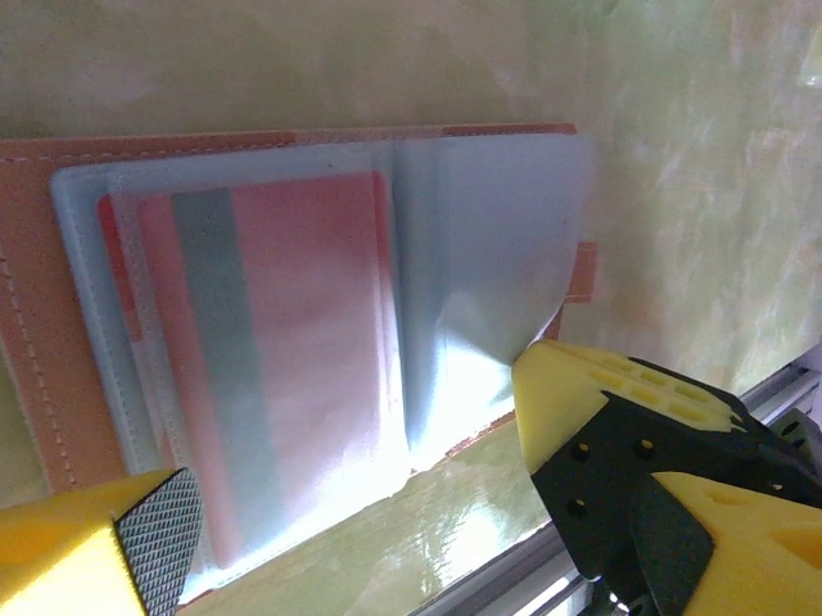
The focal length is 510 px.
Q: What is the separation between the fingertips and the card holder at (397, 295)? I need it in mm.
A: 48 millimetres
